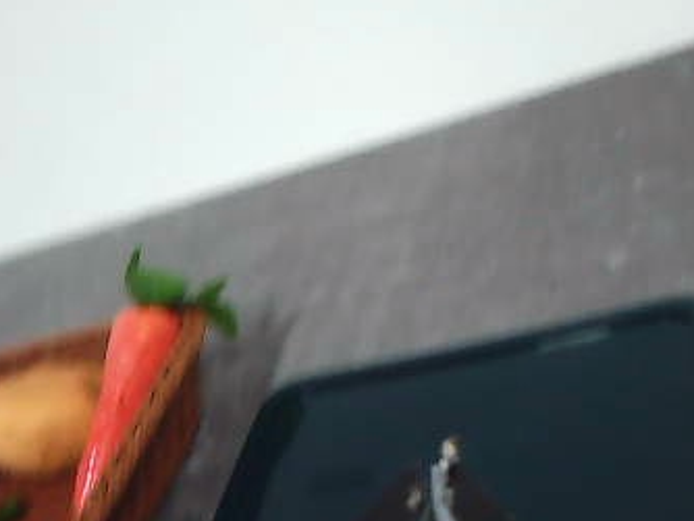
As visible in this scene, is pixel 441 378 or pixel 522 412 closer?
pixel 522 412

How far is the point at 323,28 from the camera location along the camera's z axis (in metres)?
0.767

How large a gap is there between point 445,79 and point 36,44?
34.8 centimetres

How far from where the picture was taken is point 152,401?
50.3 centimetres

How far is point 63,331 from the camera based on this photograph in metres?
0.777

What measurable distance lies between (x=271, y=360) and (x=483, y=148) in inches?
9.62

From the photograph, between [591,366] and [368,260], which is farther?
[368,260]

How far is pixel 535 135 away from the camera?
0.700 m

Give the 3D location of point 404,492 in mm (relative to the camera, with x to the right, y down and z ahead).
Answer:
(7, 29, 116)

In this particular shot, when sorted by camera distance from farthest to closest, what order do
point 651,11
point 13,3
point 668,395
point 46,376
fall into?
point 13,3 → point 651,11 → point 46,376 → point 668,395

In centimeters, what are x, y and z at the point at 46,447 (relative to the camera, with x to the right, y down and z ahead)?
(-16.7, 10.5, 53.9)

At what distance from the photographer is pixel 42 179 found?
91.6cm

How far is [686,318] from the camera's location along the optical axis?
458 mm

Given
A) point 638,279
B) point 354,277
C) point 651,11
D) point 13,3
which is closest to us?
point 638,279

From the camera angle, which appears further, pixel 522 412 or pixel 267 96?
pixel 267 96

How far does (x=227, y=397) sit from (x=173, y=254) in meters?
0.247

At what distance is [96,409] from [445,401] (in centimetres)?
19.7

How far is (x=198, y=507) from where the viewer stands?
51.5 cm

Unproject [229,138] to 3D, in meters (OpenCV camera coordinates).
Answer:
(-0.103, -0.108, 0.847)

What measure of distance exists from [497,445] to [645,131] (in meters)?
0.291

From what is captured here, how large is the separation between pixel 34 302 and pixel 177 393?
14.74 inches

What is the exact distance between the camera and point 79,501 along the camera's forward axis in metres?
0.485

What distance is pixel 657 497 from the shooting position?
37.9 centimetres
